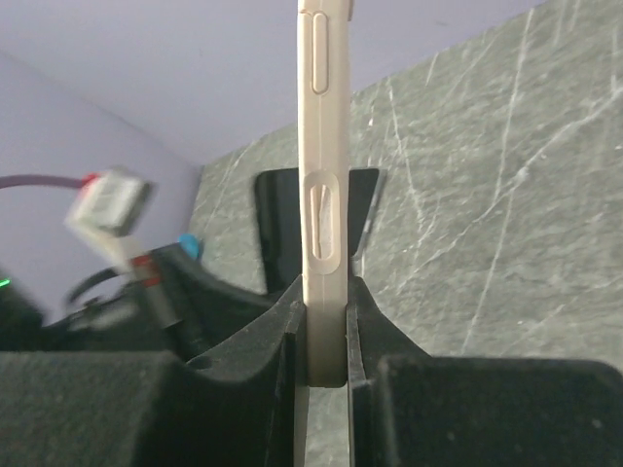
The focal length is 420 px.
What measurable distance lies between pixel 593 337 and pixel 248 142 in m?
0.779

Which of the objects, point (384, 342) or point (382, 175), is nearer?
point (384, 342)

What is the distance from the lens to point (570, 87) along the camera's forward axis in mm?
493

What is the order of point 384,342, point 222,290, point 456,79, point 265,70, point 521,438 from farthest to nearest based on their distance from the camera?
point 265,70, point 456,79, point 222,290, point 384,342, point 521,438

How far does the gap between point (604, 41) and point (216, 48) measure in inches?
23.35

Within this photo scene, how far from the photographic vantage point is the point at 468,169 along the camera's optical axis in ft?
1.797

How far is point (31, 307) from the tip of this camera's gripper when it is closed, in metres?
0.211

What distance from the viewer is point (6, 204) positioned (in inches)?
30.91

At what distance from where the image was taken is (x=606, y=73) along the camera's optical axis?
0.469 metres

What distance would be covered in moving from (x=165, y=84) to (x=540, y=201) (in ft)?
2.355

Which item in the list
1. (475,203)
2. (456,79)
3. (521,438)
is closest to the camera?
(521,438)

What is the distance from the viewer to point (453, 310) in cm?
48.7

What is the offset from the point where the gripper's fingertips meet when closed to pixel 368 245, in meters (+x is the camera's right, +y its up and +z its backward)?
(0.077, 0.000, -0.465)

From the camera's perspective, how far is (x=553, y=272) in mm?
427

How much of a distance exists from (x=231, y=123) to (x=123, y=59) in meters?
0.228

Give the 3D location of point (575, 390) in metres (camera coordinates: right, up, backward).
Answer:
(0.020, -0.012, -0.031)

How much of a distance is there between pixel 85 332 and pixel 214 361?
0.245 metres

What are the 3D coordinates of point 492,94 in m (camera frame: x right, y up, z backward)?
(0.253, 0.194, -0.569)

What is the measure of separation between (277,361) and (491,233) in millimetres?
470

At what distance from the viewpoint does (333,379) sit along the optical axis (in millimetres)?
114

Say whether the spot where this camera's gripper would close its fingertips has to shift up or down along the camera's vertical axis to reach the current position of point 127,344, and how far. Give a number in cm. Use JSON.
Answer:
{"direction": "down", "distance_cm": 5.3}

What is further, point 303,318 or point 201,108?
point 201,108

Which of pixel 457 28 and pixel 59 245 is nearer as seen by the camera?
pixel 457 28

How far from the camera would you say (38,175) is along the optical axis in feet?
2.737

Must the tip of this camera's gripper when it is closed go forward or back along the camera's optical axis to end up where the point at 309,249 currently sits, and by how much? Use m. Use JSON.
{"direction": "back", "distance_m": 0.039}

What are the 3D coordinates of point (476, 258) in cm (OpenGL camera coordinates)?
(19.9, -3.0, -49.3)

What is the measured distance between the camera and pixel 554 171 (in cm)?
46.8
